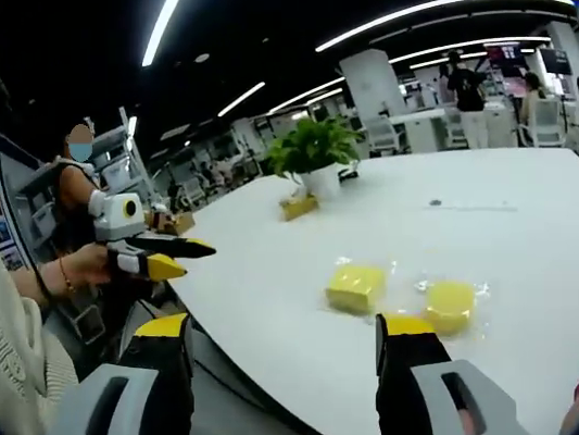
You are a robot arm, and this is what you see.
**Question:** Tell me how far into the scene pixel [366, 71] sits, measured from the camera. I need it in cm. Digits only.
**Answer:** 454.0

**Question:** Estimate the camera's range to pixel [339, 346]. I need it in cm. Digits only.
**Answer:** 29.3

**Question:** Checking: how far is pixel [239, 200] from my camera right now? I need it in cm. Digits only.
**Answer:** 150.8

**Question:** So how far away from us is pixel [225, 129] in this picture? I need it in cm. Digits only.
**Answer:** 537.1

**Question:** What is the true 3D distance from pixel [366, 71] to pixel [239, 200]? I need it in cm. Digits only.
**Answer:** 509.4

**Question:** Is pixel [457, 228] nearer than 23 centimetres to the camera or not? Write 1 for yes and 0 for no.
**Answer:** 0

